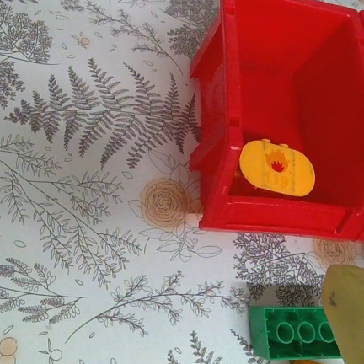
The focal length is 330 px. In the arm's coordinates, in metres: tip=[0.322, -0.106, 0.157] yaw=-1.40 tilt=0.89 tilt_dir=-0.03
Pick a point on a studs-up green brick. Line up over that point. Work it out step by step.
Studs-up green brick: at (293, 333)
Where the gripper would land: (105, 299)
Offset right in the image ≈ 0.122 m
Offset up in the image ≈ -0.022 m
Image right, in the arm's axes = (cos(yaw), sin(yaw)) = (cos(-1.40), sin(-1.40)) = (0.170, -0.985)
Image up, in the arm's axes = (-sin(yaw), cos(yaw)) = (0.985, 0.170)
Move = offset right · image right + offset up · image up = 0.122 · (0.170, -0.985) + (-0.022) · (0.985, 0.170) = (-0.001, -0.124) m
Goal = tip + move = (0.322, -0.106) + (-0.001, -0.124) = (0.321, -0.230) m
Length of the move = √((-0.001)² + (-0.124)²) = 0.124 m
Lined up before moving (within 0.02 m)? 0.124 ≥ 0.02, so no
